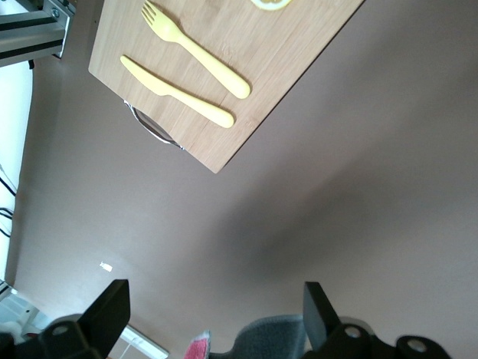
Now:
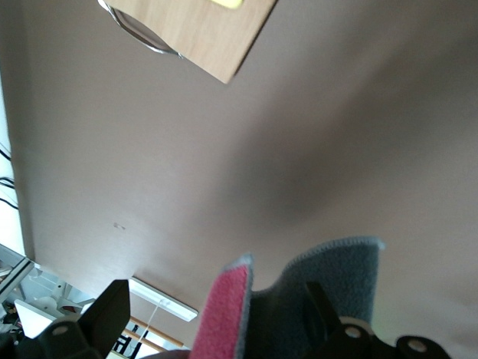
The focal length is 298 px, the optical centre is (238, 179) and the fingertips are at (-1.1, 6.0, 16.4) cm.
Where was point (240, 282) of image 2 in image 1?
[202, 351]
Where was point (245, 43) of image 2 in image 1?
[233, 150]
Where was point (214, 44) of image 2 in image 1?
[209, 146]
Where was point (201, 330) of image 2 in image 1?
out of view
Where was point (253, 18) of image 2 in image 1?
[240, 135]
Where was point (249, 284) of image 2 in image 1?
[207, 353]
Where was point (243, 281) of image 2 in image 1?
[204, 351]
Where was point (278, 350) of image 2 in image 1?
out of view
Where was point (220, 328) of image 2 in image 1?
out of view
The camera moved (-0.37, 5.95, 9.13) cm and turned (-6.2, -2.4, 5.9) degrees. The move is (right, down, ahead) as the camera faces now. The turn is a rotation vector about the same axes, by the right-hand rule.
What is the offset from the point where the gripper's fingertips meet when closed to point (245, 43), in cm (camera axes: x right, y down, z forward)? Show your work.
Same point in image 1: (233, 150)
Lens distortion: small
Corrected for the turn = (233, 150) rotated by (6.2, 2.4, -5.9) degrees = (241, 117)
Disparity in y = 117 - 43 = 74 px
Pixels from centre = 117 - 179 = -62 px
Depth = (focal length · move down - pixels from centre · move ahead) / disparity = (298 · 5.95 - (-62) · 9.13) / 74 = (1773.1 - (-566.06)) / 74 = 2339.16 / 74 = 31.6 cm
Right of the camera = (x - centre x) · depth / focal length = (245 - 238) · 31.6 / 298 = 0.7 cm
Down from the camera = (y - centre y) · depth / focal length = (43 - 179) · 31.6 / 298 = -14.4 cm
Offset = (right, down, depth) - fingertips = (0.7, -14.4, 31.6) - (-1.1, 6.0, 16.4) = (1.8, -20.4, 15.2) cm
Between the fingers? no
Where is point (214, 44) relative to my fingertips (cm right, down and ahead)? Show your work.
Same point in image 1: (209, 146)
Lens distortion: small
Corrected for the turn = (209, 146) rotated by (6.2, 2.4, -5.9) degrees = (216, 116)
Disparity in y = 116 - 44 = 72 px
Pixels from centre = 116 - 179 = -63 px
Depth = (focal length · move down - pixels from centre · move ahead) / disparity = (298 · 5.95 - (-63) · 9.13) / 72 = (1773.1 - (-575.19)) / 72 = 2348.29 / 72 = 32.6 cm
Right of the camera = (x - centre x) · depth / focal length = (214 - 238) · 32.6 / 298 = -2.6 cm
Down from the camera = (y - centre y) · depth / focal length = (44 - 179) · 32.6 / 298 = -14.8 cm
Offset = (right, down, depth) - fingertips = (-2.6, -14.8, 32.6) - (-1.1, 6.0, 16.4) = (-1.5, -20.8, 16.2) cm
Between the fingers? no
